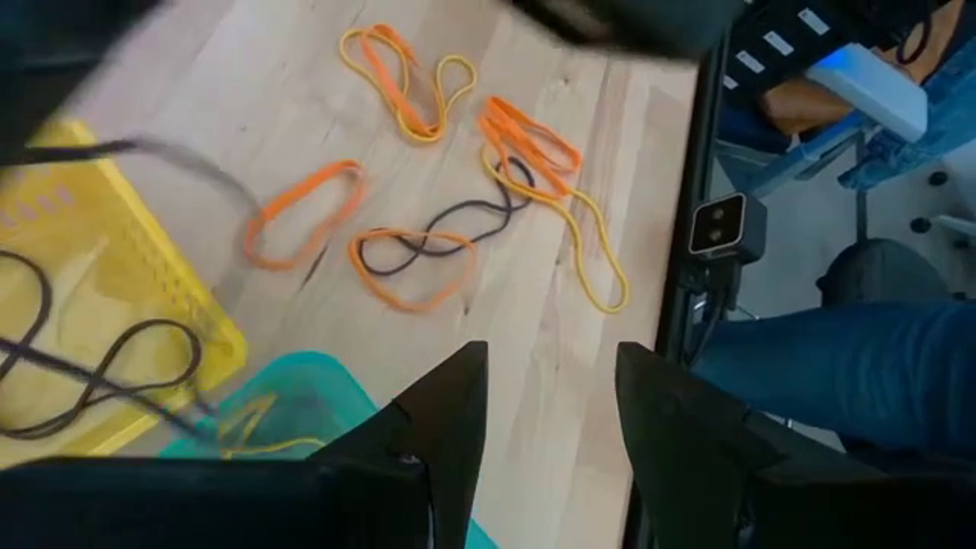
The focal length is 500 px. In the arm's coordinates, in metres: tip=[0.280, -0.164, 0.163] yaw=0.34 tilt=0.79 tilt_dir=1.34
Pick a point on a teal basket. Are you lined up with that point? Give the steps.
Teal basket: at (324, 404)
Where the gripper would land if lowered straight down: (355, 400)
Offset right in the image ≈ -0.016 m
Offset up in the image ≈ -0.002 m
Image right, in the arm's axes = (cos(yaw), sin(yaw)) = (cos(0.34), sin(0.34)) = (0.943, 0.333)
Image up, in the arm's axes = (-sin(yaw), cos(yaw)) = (-0.333, 0.943)
Move = offset right × image right + offset up × image up = -0.016 × (0.943, 0.333) + (-0.002) × (-0.333, 0.943) = (-0.014, -0.007) m
Target = tip + move = (0.280, -0.164) + (-0.014, -0.007) = (0.266, -0.171) m
Distance to move = √((-0.014)² + (-0.007)²) = 0.016 m
Lined up (within 0.02 m)? 0.016 < 0.02, so yes
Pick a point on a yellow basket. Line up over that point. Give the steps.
Yellow basket: at (80, 226)
Where the gripper would land if lowered straight down: (355, 400)
Offset right in the image ≈ -0.127 m
Offset up in the image ≈ 0.072 m
Image right, in the arm's axes = (cos(yaw), sin(yaw)) = (cos(0.34), sin(0.34)) = (0.943, 0.333)
Image up, in the arm's axes = (-sin(yaw), cos(yaw)) = (-0.333, 0.943)
Move = offset right × image right + offset up × image up = -0.127 × (0.943, 0.333) + 0.072 × (-0.333, 0.943) = (-0.144, 0.026) m
Target = tip + move = (0.280, -0.164) + (-0.144, 0.026) = (0.136, -0.138) m
Distance to move = √((-0.144)² + 0.026²) = 0.146 m
Lined up before moving (within 0.02 m)? 0.146 ≥ 0.02, so no
